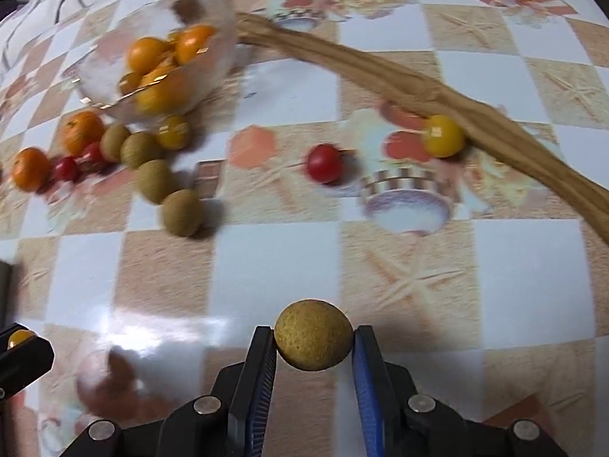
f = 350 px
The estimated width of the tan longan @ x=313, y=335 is 1.0 inches.
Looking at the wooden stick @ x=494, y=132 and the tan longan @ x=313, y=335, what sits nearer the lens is the tan longan.
